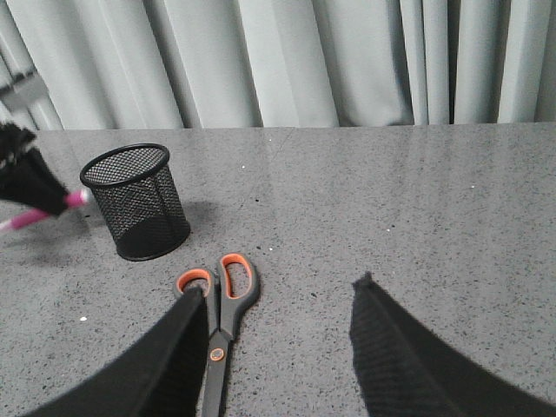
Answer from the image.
**Question:** From where this photo was taken, how far away is the scissors?
(A) 7.9 inches
(B) 14.2 inches
**Answer:** B

**Question:** For alignment with the scissors, would you move the gripper left or right?
(A) left
(B) right
**Answer:** A

